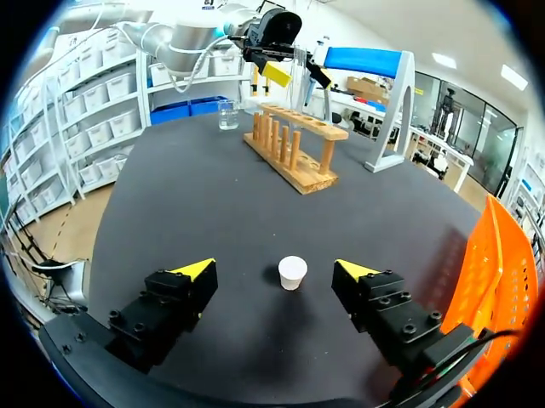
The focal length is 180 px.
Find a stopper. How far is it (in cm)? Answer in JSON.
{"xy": [293, 273], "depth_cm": 12.5}
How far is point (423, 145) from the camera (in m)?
2.40
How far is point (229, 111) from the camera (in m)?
0.45
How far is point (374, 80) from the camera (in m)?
3.02
